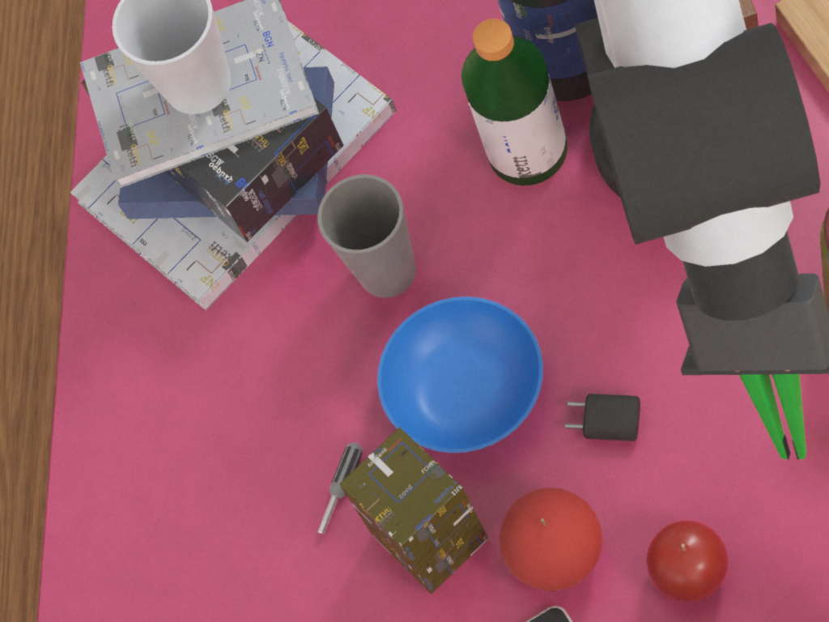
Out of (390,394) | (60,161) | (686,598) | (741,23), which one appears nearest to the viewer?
(741,23)

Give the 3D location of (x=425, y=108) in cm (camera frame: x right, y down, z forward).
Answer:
(0.9, -17.3, 204.2)

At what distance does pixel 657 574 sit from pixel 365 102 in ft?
1.637

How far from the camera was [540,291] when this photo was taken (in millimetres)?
1954

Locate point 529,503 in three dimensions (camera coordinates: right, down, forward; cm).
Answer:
(8.8, 14.6, 181.0)

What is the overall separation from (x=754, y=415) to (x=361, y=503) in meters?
0.330

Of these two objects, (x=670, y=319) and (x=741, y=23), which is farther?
(x=670, y=319)

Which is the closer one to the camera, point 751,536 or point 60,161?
point 751,536

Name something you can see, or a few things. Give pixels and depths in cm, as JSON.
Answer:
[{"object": "charger", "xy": [609, 417], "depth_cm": 187.6}, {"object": "screwdriver", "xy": [341, 471], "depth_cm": 190.8}]

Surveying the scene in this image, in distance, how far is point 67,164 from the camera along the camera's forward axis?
112.95 inches

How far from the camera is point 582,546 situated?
179.7cm

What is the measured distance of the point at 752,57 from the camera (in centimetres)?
139.2

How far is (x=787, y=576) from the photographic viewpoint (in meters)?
1.820

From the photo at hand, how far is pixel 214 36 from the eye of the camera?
6.075 feet

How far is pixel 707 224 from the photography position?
1.429 metres

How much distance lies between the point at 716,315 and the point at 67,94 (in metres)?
1.571

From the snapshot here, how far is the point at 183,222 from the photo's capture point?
2017 millimetres

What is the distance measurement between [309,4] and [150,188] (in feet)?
0.775
